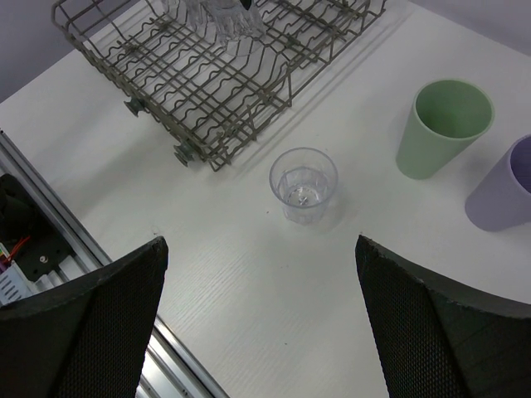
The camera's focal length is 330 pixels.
Toward the small tumbler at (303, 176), the green cup must move in the image in this vertical direction: down.
In the photo, the green cup appears, relative to the small tumbler, more to the right.
